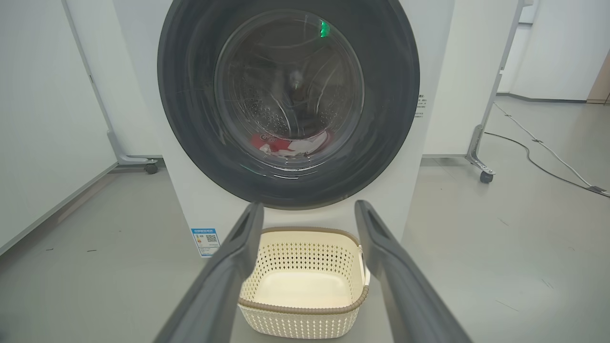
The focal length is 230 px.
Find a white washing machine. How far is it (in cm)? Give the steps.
Pixel: (289, 84)
Edge pixels: (153, 121), (429, 121)
Size in the image = 429 - 153 = 276 px
Physical size ≈ 51.3 cm
Depth = focal length · physical size / size in the image = 230 · 51.3 / 276 = 42.8 cm
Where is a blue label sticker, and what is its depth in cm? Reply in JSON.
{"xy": [204, 235], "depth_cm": 57.9}
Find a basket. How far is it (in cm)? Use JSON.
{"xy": [303, 292], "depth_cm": 56.2}
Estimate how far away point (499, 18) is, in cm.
79.3
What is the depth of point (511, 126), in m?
1.802
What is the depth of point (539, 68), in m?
2.273
